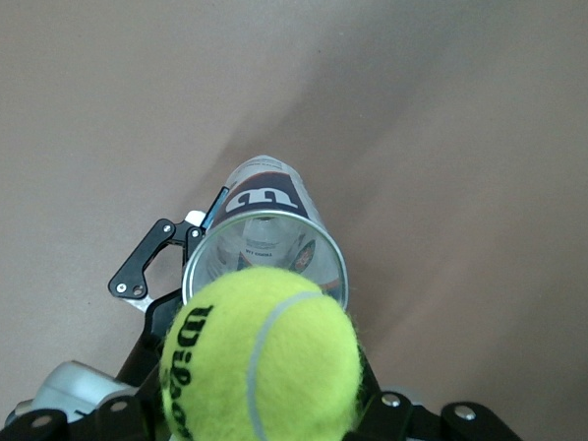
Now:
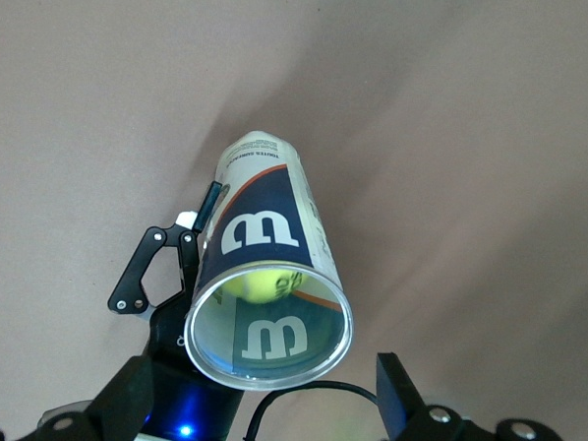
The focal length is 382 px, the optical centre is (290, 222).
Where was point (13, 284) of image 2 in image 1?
[8, 301]
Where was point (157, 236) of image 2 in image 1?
[166, 228]
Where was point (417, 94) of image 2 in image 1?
[408, 129]
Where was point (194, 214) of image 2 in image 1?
[202, 213]
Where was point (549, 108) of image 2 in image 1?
[529, 147]
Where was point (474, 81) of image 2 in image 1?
[459, 118]
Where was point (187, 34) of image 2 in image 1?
[204, 67]
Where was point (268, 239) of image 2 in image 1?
[270, 200]
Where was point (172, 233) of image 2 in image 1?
[180, 228]
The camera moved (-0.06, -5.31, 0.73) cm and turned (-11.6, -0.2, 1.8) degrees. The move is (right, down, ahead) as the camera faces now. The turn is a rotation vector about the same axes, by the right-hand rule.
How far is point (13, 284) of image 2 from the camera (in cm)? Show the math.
In image 1: (8, 301)
Lens distortion: small
Corrected for the turn = (8, 301) rotated by (11.6, 0.2, -1.8) degrees = (18, 231)
Parallax in y = 231 - 284 = -53 px
Pixels from centre = 231 - 222 = 9 px
Depth = (focal length * move down - pixels from centre * move ahead) / parallax = (382 * (-5.31) - 9 * 0.73) / (-53) = (-2028.42 - 6.57) / (-53) = -2034.99 / (-53) = 38.4 cm
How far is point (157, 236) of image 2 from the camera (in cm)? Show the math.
In image 1: (166, 228)
Lens distortion: small
Corrected for the turn = (166, 228) rotated by (11.6, 0.2, -1.8) degrees = (164, 154)
Parallax in y = 154 - 236 = -82 px
Pixels from centre = 154 - 222 = -68 px
Depth = (focal length * move down - pixels from centre * move ahead) / parallax = (382 * (-5.31) - (-68) * 0.73) / (-82) = (-2028.42 - (-49.64)) / (-82) = -1978.78 / (-82) = 24.1 cm
